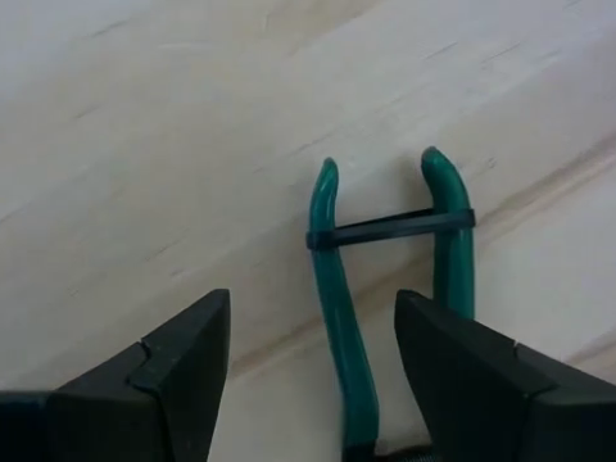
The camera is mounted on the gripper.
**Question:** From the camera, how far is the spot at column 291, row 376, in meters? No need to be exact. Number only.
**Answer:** 0.13

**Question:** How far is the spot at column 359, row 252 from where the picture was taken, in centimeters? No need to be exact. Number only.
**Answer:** 13

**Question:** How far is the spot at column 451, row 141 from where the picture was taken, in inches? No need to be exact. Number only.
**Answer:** 5

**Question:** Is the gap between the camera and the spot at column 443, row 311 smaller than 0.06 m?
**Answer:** No.

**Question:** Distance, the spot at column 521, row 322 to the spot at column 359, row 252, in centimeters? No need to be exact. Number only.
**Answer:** 6

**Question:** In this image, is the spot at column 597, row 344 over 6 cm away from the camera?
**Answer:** Yes.

